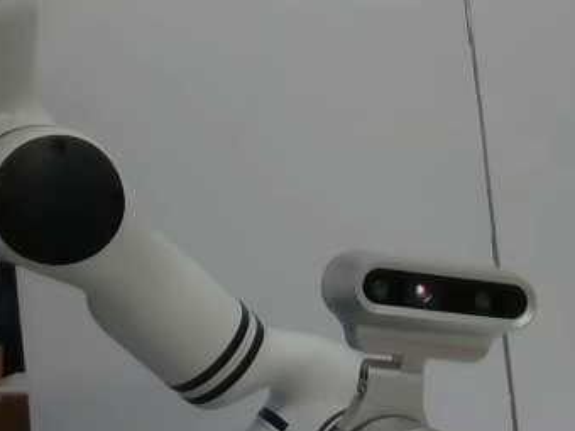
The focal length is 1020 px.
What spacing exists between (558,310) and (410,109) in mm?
210

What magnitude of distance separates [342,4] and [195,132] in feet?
0.532

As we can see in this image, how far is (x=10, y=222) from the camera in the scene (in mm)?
493

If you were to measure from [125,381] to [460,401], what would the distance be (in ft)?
0.911

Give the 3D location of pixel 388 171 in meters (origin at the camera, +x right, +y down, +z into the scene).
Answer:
(0.083, -0.036, 0.844)

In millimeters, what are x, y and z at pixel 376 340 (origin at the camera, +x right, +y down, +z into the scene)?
(45, 63, 519)

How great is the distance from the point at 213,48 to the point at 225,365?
1.209ft

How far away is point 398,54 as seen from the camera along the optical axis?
84.4cm

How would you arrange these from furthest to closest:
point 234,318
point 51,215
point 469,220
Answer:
1. point 469,220
2. point 234,318
3. point 51,215

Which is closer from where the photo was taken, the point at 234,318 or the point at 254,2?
the point at 234,318

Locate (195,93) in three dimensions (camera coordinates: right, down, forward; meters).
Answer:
(-0.076, -0.101, 0.851)

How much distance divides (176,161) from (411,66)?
210 mm

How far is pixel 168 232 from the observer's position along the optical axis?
2.799ft

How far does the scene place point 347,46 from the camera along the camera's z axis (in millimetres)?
846

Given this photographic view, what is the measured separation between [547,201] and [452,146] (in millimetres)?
93

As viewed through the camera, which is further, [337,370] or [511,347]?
[511,347]

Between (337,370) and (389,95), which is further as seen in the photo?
(389,95)

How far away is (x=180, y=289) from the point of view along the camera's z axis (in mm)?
546

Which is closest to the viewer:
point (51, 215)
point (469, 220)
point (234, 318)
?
point (51, 215)

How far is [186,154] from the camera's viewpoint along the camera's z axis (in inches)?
33.52

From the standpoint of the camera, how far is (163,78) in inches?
33.56

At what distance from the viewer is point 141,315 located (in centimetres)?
53.9

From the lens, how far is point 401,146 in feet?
2.769
